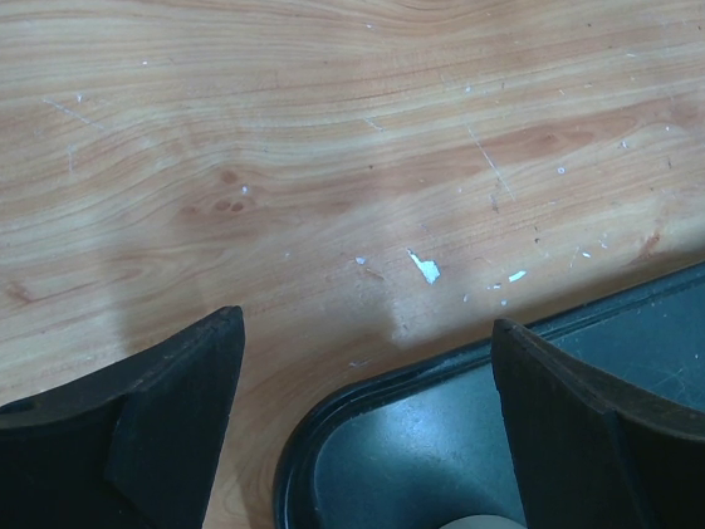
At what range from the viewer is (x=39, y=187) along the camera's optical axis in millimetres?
166

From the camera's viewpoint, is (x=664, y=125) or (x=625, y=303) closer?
(x=625, y=303)

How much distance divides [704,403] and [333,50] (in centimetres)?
23.8

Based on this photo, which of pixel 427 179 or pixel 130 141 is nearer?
pixel 130 141

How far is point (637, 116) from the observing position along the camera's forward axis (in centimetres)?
23.3

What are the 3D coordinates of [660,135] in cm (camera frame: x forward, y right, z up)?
(23.6, 15.3, 6.4)

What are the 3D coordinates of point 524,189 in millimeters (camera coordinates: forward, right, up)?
(214, 76, 33)

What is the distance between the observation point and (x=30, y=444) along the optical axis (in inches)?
2.26

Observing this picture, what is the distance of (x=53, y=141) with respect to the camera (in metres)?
0.17

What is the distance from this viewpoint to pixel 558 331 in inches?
8.25

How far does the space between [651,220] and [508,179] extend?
8.0cm

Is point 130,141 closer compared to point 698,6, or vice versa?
point 130,141

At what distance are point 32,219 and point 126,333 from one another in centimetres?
4.9

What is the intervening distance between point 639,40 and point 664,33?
18mm

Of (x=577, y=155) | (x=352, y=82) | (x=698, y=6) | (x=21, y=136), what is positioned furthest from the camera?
(x=698, y=6)

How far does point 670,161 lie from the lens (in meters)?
0.24

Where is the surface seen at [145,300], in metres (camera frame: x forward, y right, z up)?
(0.172, -0.072, -0.013)

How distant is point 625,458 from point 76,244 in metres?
0.17

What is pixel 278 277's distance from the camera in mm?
184

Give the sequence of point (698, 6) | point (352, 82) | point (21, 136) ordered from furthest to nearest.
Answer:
point (698, 6) → point (352, 82) → point (21, 136)

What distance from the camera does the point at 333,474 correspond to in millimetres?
184

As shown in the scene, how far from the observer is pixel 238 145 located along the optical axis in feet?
0.60

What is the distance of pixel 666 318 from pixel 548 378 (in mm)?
170
